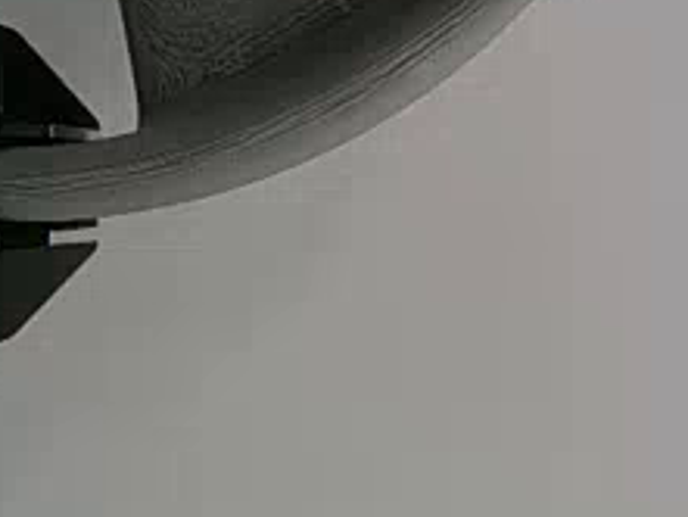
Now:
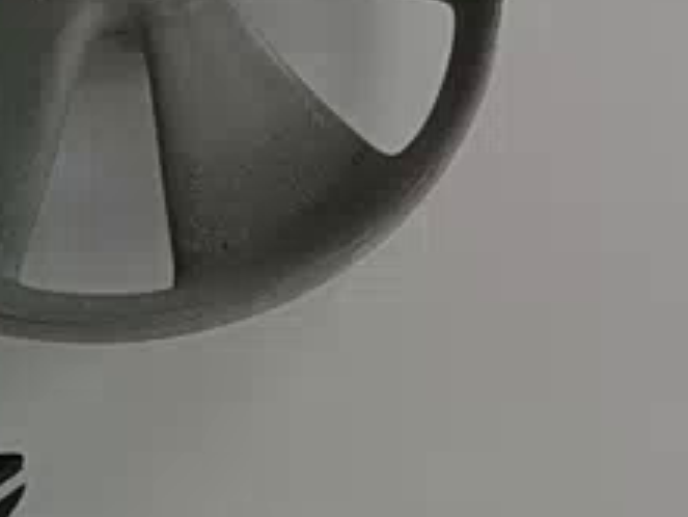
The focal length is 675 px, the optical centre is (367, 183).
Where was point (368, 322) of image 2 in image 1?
[394, 248]
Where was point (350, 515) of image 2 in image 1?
[337, 491]
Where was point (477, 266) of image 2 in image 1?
[554, 194]
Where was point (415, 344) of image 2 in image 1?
[453, 286]
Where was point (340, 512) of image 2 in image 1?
[325, 485]
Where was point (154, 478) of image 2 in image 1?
[99, 400]
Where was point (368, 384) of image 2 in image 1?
[383, 329]
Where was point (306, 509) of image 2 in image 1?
[282, 473]
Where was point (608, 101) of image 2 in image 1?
out of view
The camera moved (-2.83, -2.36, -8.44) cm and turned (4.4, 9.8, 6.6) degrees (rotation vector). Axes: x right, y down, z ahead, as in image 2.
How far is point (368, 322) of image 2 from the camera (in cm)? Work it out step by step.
In image 1: (394, 248)
Lens distortion: small
Without the rotation = (394, 248) rotated by (-4.4, -9.8, -6.6) degrees = (288, 305)
Parallax in x = 288 - 368 = -80 px
Pixels from centre = 288 - 367 = -79 px
Depth = (focal length * move right - pixels from centre * move ahead) / parallax = (675 * (-2.83) - (-79) * (-8.44)) / (-80) = (-1910.25 - 666.76) / (-80) = -2577.01 / (-80) = 32.2 cm
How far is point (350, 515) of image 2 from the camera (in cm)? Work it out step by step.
In image 1: (337, 491)
Lens distortion: small
Without the rotation = (337, 491) rotated by (-4.4, -9.8, -6.6) degrees = (257, 571)
Parallax in x = 257 - 350 = -93 px
Pixels from centre = 257 - 367 = -110 px
Depth = (focal length * move right - pixels from centre * move ahead) / parallax = (675 * (-2.83) - (-110) * (-8.44)) / (-93) = (-1910.25 - 928.4) / (-93) = -2838.65 / (-93) = 30.5 cm
